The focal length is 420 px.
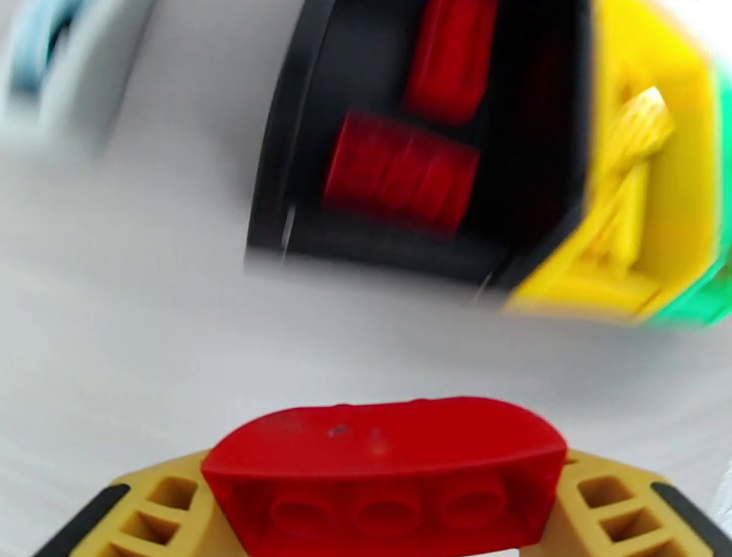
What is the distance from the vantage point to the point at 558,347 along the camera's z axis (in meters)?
0.249

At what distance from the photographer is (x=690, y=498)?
0.375 meters

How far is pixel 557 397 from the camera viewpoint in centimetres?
25.5

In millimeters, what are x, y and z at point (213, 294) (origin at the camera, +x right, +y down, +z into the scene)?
(-70, 7, 184)

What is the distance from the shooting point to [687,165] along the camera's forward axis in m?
0.191

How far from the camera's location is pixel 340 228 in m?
0.153

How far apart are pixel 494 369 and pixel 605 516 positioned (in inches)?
7.27

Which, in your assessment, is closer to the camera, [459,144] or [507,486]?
[507,486]

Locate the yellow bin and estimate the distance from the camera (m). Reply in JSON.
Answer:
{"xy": [684, 105], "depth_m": 0.188}

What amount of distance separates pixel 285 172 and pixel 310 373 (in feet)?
0.359

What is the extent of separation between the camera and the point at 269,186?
129 millimetres

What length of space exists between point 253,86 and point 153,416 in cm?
16.7

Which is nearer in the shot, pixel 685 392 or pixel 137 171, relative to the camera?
pixel 137 171

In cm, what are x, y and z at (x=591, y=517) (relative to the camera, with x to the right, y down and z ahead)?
(3.8, 4.1, 5.4)

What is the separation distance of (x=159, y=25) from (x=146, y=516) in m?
0.206

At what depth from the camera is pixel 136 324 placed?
0.174m

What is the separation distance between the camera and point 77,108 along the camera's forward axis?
124 mm

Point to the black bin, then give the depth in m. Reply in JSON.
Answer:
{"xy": [288, 124], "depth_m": 0.116}

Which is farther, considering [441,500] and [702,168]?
[702,168]
